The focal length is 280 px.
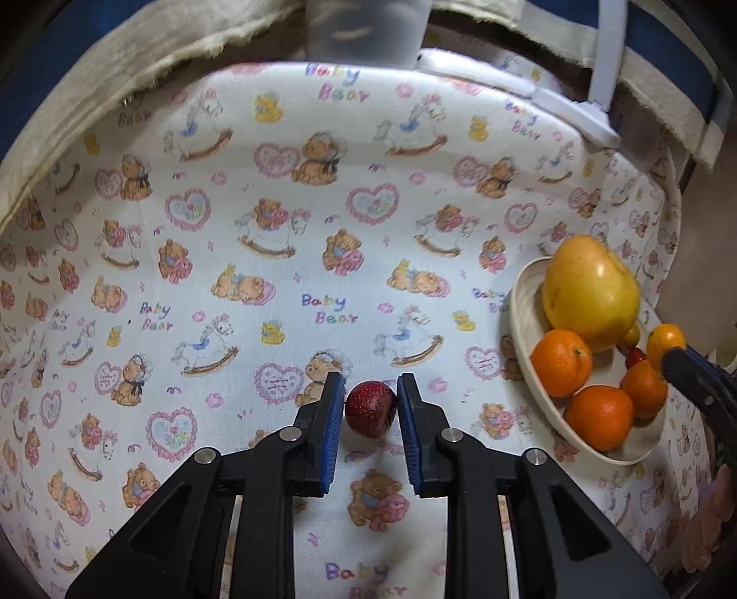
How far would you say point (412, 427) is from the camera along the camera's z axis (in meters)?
0.085

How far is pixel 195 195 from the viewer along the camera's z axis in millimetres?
154

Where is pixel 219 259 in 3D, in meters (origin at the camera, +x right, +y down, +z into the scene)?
(-0.108, -0.036, 0.187)

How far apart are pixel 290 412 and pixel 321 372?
0.098 feet

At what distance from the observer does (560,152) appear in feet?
0.543

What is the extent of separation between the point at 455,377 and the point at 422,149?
0.146m

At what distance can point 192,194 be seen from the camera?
15.4cm

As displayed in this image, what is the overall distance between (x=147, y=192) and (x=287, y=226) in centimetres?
10.9

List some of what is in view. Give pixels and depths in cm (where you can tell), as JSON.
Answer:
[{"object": "small dark-red fruit", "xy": [371, 408], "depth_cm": 11.7}, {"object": "big yellow apple", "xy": [590, 295], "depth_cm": 14.3}, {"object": "bear-print cloth", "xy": [277, 277], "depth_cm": 19.7}, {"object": "cream plate", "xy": [523, 323]}]

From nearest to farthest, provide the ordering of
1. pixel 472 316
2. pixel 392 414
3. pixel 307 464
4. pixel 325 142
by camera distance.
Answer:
pixel 307 464
pixel 392 414
pixel 325 142
pixel 472 316

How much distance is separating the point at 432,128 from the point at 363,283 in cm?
11.9

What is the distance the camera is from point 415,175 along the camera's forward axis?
17.4cm

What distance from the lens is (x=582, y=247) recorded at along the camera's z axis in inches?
6.05

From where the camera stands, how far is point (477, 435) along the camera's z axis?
0.472ft

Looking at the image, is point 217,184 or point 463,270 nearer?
point 217,184

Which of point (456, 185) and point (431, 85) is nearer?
point (431, 85)

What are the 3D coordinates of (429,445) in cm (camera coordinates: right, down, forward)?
(1.9, 4.1, 7.6)

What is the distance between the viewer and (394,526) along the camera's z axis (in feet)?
0.359
